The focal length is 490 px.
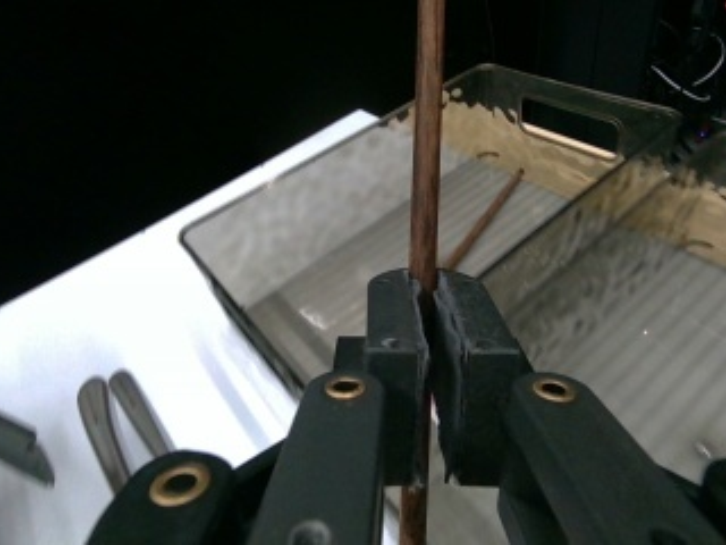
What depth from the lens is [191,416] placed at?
289 millimetres

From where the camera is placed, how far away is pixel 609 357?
0.847 ft

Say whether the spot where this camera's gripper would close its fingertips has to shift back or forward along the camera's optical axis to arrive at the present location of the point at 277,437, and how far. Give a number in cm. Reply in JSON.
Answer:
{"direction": "forward", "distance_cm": 15.5}

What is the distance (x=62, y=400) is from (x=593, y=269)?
0.325 m

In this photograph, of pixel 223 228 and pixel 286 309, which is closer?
pixel 223 228

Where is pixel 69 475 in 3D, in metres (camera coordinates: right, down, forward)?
(-0.164, 0.113, 0.276)

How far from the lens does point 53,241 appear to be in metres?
0.636

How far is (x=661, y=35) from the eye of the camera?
4.225ft

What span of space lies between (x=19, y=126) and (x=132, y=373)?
417mm

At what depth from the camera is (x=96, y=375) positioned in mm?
319

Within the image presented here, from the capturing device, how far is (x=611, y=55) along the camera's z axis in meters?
1.142

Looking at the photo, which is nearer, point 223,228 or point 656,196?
point 656,196

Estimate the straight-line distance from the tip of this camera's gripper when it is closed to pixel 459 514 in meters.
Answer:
0.150

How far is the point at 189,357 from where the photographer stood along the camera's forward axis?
321mm

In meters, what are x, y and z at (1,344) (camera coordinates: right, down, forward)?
(-0.268, 0.053, 0.368)

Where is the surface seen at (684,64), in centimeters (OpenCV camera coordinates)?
(85.1, -55.0, 128.1)

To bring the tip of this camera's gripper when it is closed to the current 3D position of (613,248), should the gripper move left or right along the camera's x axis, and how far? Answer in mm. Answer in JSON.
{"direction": "right", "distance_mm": 112}

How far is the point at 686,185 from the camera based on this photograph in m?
0.259

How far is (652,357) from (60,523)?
1.050 ft

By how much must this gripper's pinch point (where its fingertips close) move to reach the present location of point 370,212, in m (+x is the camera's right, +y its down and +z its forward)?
(-0.005, -0.052, 0.259)

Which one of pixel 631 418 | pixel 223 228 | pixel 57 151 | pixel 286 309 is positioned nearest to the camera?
pixel 631 418

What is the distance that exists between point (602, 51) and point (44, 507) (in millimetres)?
1320

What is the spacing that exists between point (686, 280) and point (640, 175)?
0.068 metres

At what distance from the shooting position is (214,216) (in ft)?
0.968

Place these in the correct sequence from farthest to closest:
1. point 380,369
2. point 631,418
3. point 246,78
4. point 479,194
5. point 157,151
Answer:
point 246,78 → point 157,151 → point 479,194 → point 631,418 → point 380,369

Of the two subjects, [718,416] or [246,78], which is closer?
[718,416]

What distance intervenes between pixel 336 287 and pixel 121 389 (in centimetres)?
15.0
